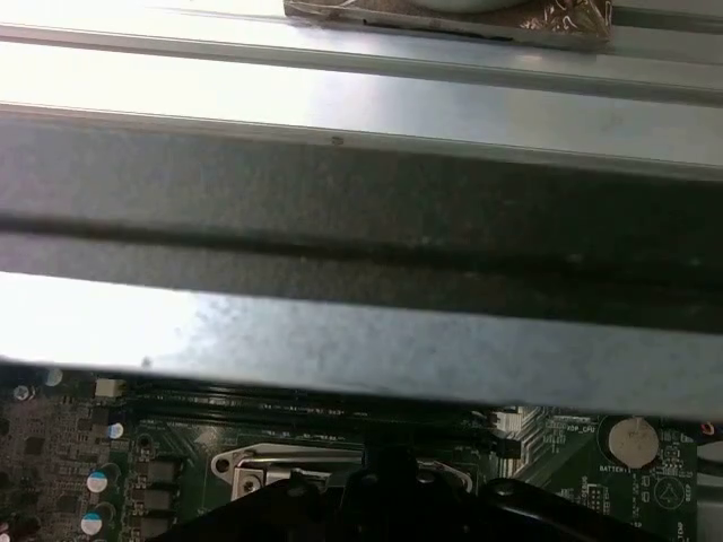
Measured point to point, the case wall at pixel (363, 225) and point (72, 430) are 19.3cm apart.
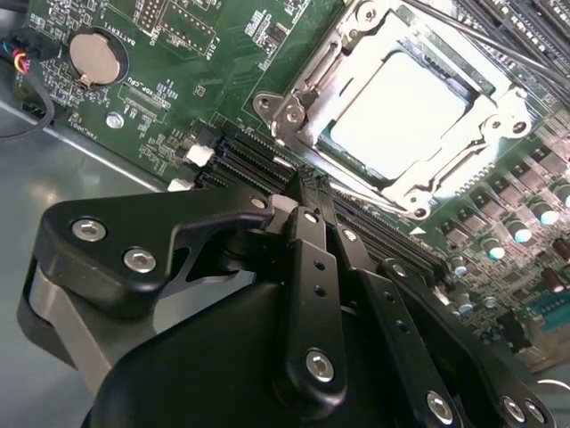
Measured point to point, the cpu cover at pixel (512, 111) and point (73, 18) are 18.0cm apart.
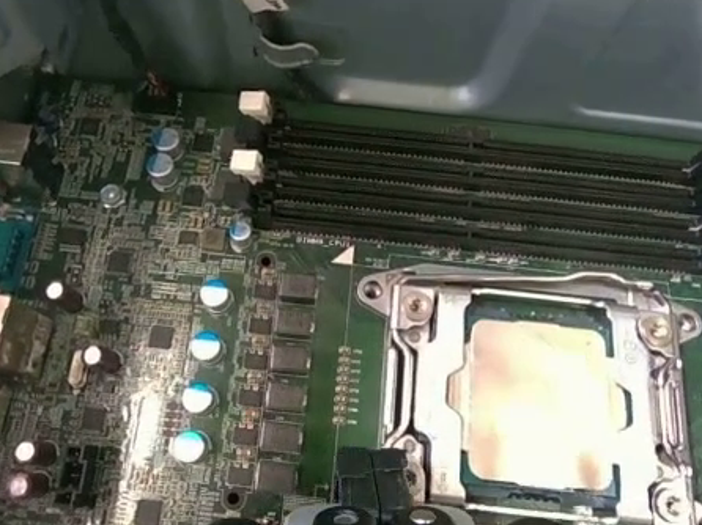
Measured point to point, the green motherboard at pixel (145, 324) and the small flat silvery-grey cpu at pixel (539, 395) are 11.1cm apart.
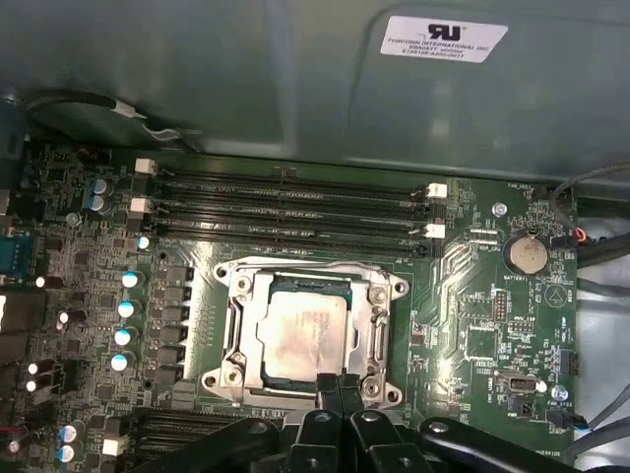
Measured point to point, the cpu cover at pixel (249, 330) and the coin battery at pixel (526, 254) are 14.9cm apart.
